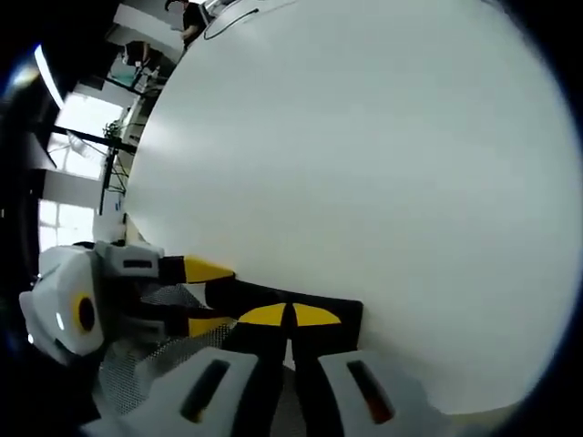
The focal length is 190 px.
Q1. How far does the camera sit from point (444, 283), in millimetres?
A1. 90 millimetres

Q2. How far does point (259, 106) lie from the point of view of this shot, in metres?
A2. 0.190 metres

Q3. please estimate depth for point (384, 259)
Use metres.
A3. 0.114 metres

